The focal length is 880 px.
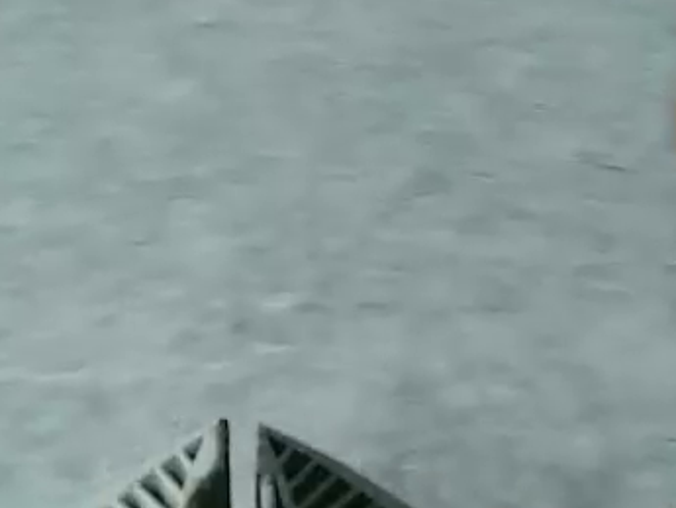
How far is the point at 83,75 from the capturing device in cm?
38.4

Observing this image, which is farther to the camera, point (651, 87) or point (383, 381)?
point (651, 87)

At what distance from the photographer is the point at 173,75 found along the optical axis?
0.384 meters

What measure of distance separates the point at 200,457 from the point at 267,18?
32.6 cm

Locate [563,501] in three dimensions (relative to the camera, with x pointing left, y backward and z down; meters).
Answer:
(-0.063, -0.243, 0.069)

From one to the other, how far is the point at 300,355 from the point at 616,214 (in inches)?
5.13

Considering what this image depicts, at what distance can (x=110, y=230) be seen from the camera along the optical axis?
315 mm

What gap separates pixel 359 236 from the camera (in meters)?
0.311

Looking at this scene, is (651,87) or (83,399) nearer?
(83,399)

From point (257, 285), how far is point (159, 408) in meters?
0.055

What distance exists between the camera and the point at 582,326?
0.928 ft

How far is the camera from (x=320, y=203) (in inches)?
12.76

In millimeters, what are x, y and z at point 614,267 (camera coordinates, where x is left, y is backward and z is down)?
(-94, -302, 5)

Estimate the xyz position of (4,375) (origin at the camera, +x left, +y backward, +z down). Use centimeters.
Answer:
(10.4, -27.3, 3.8)

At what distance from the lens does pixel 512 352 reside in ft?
0.906

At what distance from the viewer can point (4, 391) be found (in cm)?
26.9

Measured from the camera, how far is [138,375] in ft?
0.892

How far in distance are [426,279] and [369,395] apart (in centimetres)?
5.1

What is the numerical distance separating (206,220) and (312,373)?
7.9 cm

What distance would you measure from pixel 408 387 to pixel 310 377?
3.0 cm
